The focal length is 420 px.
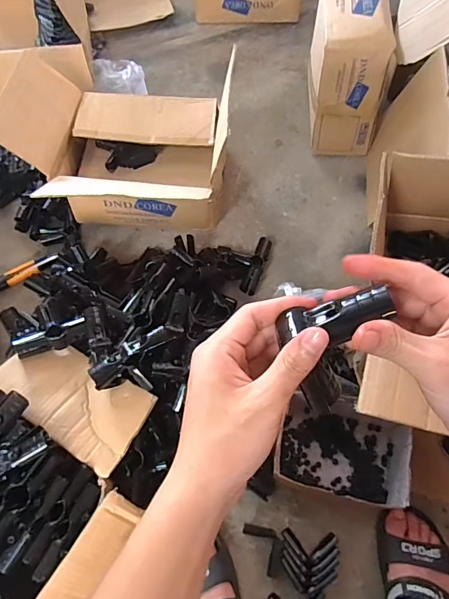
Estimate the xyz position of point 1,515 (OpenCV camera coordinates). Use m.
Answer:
(-0.299, 0.290, 0.577)

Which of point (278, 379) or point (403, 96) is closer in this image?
point (278, 379)

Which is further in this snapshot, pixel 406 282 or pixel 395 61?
pixel 395 61

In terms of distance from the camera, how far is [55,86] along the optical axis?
3.154ft

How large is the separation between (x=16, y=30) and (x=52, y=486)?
3.911ft

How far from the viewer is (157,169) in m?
0.964

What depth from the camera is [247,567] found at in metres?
0.666

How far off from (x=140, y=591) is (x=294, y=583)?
0.515 metres

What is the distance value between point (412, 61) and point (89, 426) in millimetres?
1173

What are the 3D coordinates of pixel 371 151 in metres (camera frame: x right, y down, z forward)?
(0.373, -0.374, 1.053)

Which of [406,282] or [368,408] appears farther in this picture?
[368,408]

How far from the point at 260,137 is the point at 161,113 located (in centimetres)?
28.1

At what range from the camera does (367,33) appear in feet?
2.774

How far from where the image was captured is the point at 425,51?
105.4 centimetres

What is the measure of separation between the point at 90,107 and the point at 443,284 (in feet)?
3.087

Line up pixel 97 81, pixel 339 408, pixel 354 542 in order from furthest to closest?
pixel 97 81
pixel 339 408
pixel 354 542

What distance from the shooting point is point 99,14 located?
138.7cm

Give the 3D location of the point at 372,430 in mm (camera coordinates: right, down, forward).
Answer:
(268, 236, 746)

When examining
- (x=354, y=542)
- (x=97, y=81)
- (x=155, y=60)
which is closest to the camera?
(x=354, y=542)

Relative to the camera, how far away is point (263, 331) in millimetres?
308

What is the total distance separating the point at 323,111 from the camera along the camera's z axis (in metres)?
0.966

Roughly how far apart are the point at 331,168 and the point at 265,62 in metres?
0.458

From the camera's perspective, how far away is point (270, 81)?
4.002 feet
